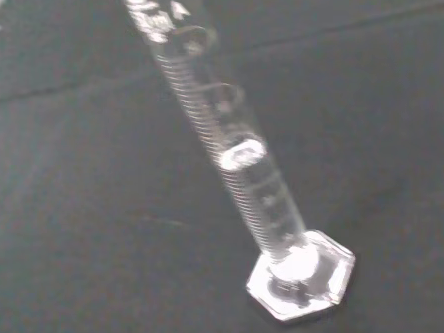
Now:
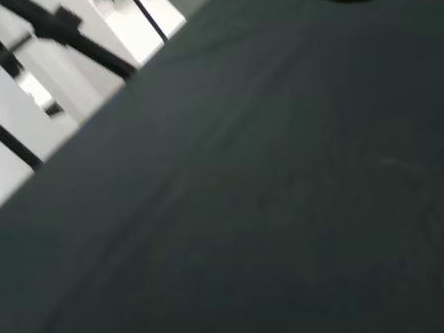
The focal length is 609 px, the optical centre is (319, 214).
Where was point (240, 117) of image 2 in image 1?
[39, 181]
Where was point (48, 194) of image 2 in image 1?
out of view
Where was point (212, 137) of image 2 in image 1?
[14, 199]
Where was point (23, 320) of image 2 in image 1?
out of view
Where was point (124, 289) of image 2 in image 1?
out of view
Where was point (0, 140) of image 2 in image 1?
out of view
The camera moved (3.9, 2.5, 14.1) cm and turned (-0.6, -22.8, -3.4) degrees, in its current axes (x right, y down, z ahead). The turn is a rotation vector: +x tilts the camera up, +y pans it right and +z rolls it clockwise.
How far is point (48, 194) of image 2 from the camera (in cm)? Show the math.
Same point in image 1: out of view, so can't triangulate
Estimated depth ≈ 48.1 cm
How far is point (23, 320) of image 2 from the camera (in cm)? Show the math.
Same point in image 1: out of view, so can't triangulate
Estimated depth ≈ 34.3 cm
